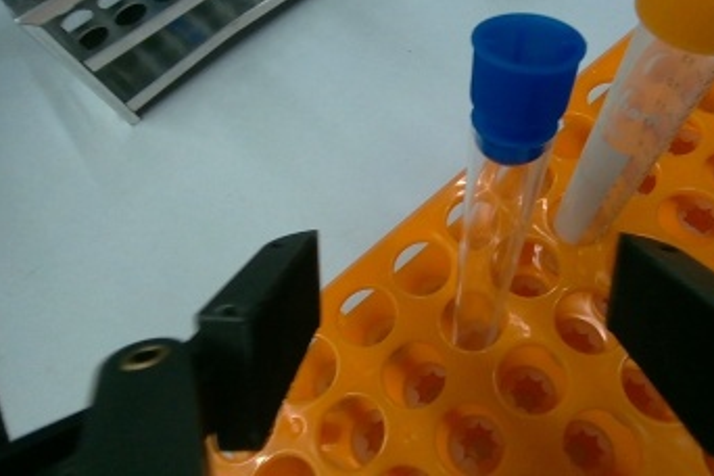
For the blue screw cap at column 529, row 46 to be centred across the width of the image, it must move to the left.
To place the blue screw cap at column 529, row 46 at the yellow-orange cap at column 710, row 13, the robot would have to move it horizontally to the right in the image.
